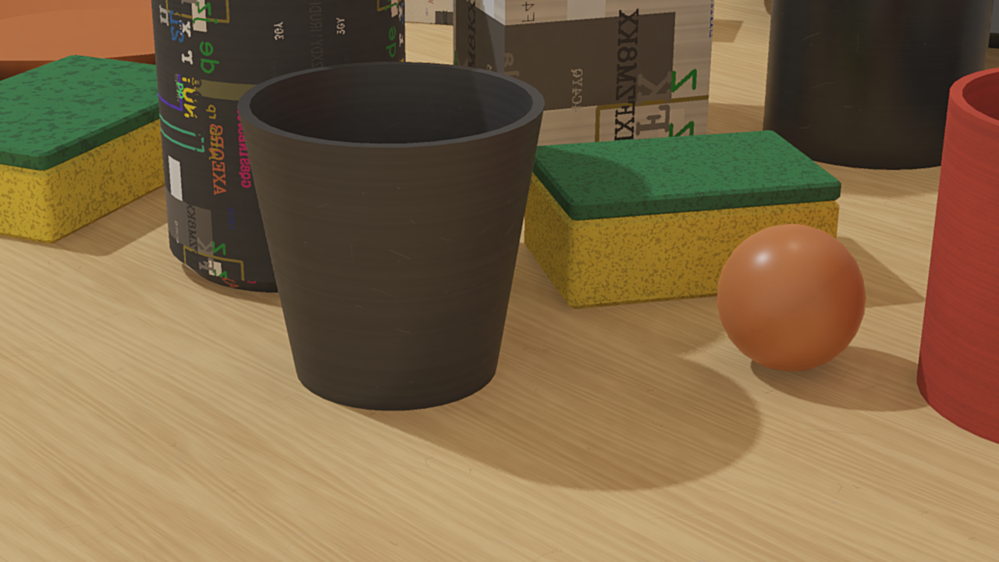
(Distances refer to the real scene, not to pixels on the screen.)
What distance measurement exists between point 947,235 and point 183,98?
0.218 meters

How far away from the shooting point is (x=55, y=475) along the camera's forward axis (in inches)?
15.33

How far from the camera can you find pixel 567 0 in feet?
1.969

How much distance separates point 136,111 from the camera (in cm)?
56.1

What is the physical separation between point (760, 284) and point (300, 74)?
135 mm

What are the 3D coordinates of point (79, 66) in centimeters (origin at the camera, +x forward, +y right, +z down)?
(61.4, -15.8, -8.1)

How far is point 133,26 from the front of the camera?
78.8cm

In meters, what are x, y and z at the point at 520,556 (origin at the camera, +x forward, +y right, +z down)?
(0.358, 0.005, 0.060)

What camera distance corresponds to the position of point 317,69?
1.464 feet

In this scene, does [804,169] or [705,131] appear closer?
[804,169]

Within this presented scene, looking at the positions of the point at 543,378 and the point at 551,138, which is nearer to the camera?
the point at 543,378

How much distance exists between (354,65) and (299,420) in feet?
0.332

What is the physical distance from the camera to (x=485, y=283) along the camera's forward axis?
1.359 ft

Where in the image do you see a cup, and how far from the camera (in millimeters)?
(393, 222), 393 millimeters

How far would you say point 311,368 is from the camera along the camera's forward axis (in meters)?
0.426

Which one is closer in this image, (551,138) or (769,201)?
(769,201)

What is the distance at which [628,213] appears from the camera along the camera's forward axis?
474 mm

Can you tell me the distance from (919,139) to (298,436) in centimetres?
29.8
